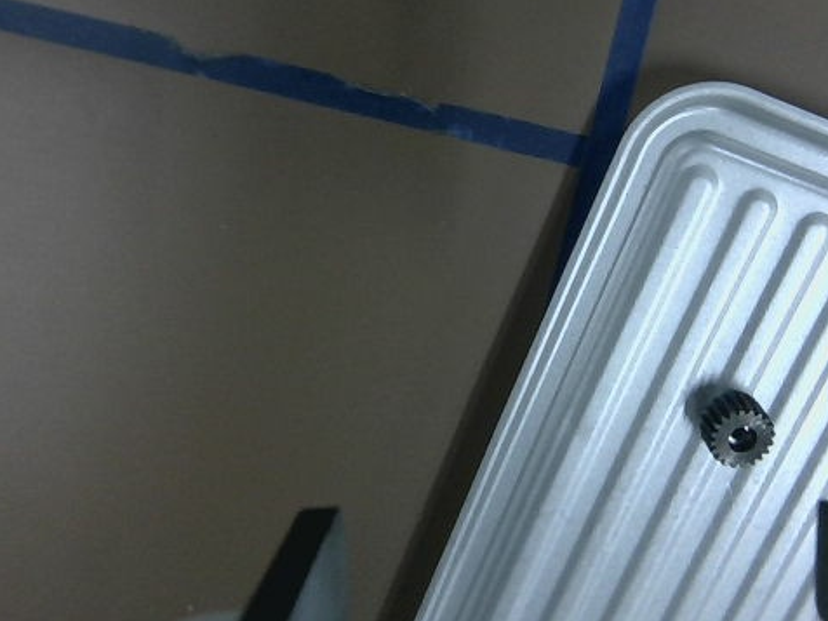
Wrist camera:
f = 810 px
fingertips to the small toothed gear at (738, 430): 113 mm.
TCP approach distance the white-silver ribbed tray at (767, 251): 95 mm.
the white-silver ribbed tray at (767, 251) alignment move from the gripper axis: Right 66 mm / up 42 mm.
